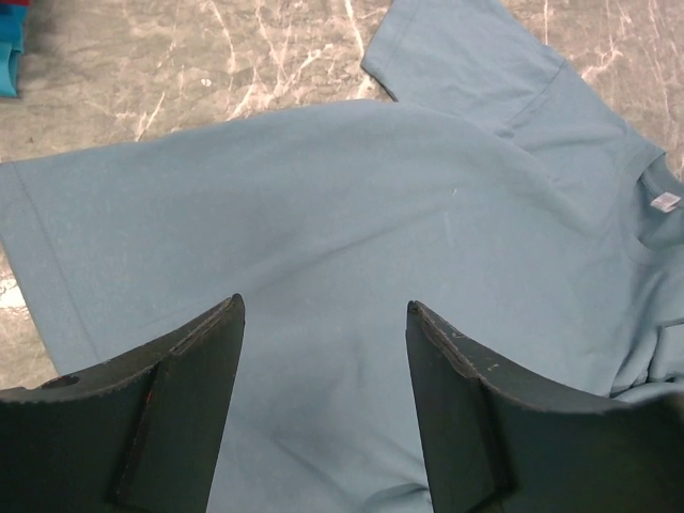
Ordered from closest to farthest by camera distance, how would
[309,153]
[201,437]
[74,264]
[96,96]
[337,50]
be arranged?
1. [201,437]
2. [74,264]
3. [96,96]
4. [309,153]
5. [337,50]

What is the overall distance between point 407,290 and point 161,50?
0.28m

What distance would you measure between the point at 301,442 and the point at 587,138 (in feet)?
1.53

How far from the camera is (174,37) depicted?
1.061 ft

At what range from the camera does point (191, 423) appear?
3.92 inches

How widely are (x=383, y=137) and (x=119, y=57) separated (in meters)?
0.22

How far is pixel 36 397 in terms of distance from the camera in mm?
60

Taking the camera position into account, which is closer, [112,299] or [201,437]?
[201,437]

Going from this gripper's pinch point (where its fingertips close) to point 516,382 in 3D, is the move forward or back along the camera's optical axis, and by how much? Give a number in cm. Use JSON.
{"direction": "back", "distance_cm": 7.1}

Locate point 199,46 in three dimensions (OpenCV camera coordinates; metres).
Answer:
(-0.112, -0.169, 0.330)

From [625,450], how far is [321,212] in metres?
0.32

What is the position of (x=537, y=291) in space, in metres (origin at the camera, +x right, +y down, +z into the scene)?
(0.201, 0.033, 0.426)

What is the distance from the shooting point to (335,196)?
0.35m

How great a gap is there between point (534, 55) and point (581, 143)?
0.12 meters

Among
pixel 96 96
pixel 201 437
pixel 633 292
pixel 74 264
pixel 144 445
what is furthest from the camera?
pixel 633 292

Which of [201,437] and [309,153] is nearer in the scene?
[201,437]

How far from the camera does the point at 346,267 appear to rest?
349 millimetres

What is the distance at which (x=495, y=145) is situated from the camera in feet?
1.42

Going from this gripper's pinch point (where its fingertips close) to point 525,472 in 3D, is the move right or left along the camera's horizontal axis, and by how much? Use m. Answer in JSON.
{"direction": "right", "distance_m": 0.032}

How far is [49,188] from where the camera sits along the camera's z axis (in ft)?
0.90

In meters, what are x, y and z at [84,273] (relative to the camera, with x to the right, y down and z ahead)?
(-0.170, 0.009, 0.275)

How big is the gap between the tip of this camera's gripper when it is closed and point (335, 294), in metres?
0.19

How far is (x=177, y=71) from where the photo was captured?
1.051ft

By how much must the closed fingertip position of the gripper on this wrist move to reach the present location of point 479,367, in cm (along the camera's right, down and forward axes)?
(3.5, 0.5, -6.3)

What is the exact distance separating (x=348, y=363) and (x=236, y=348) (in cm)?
20.7

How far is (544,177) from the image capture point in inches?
17.86

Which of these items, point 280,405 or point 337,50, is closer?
point 280,405
